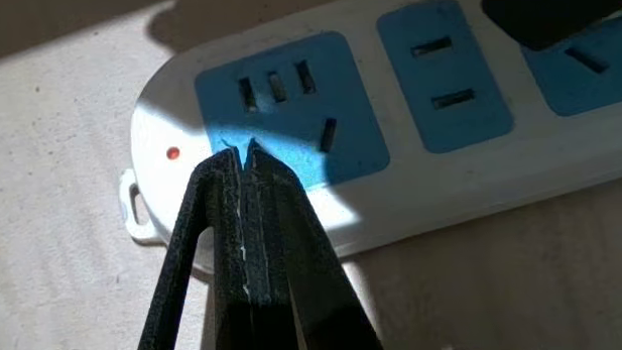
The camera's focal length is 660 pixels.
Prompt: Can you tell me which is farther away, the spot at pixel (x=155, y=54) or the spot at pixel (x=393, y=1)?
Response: the spot at pixel (x=155, y=54)

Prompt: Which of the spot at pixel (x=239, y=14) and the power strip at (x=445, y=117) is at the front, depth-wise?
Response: the power strip at (x=445, y=117)

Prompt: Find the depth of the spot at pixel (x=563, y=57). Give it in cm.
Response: 14.4 cm

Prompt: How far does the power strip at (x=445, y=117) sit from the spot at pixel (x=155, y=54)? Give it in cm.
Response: 8.7 cm

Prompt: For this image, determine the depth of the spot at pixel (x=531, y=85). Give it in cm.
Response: 14.3 cm

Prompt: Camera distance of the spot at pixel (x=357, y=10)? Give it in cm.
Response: 14.9 cm

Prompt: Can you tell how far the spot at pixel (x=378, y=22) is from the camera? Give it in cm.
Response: 14.8 cm

